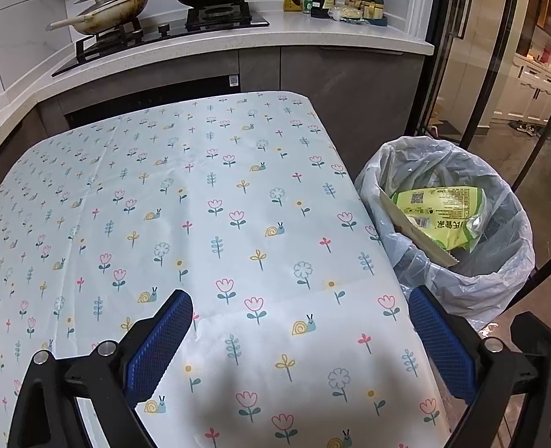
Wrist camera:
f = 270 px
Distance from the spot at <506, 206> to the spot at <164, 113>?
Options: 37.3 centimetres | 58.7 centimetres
58.7 centimetres
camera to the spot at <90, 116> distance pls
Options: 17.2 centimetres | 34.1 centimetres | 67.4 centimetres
67.4 centimetres
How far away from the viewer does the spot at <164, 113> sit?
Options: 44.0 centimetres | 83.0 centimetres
44.0 centimetres
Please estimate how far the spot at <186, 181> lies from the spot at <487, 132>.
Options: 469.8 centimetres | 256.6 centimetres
256.6 centimetres
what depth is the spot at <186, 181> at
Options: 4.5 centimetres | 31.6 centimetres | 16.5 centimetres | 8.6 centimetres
31.6 centimetres
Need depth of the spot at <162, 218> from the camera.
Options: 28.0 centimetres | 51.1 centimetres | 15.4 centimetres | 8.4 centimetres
28.0 centimetres
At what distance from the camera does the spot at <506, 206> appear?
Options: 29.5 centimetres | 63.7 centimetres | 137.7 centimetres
29.5 centimetres
